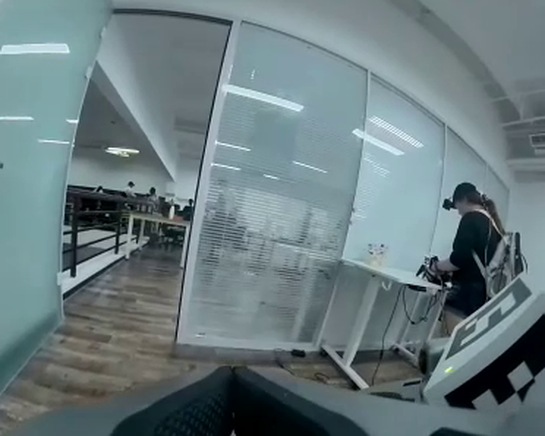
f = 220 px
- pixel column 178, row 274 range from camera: 325 centimetres
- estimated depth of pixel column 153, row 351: 120 centimetres
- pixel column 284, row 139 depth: 170 centimetres
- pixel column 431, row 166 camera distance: 232 centimetres
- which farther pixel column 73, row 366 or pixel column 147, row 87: pixel column 147, row 87
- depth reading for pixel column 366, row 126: 197 centimetres
